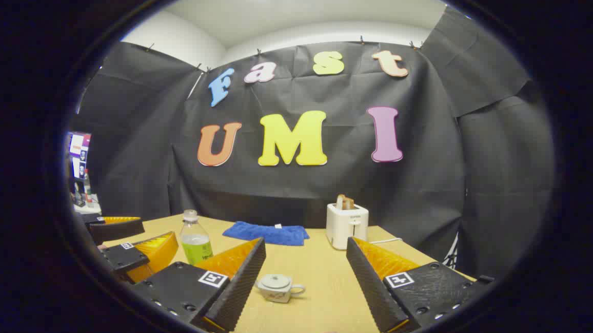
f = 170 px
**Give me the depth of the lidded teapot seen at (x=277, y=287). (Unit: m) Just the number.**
0.212

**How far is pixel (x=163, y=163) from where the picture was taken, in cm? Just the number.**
106.4

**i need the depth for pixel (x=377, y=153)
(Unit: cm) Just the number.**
72.3

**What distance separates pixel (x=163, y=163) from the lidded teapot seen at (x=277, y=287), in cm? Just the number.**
139.1

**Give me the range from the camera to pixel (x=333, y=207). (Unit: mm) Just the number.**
637

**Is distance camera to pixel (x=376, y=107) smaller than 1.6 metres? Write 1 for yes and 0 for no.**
1

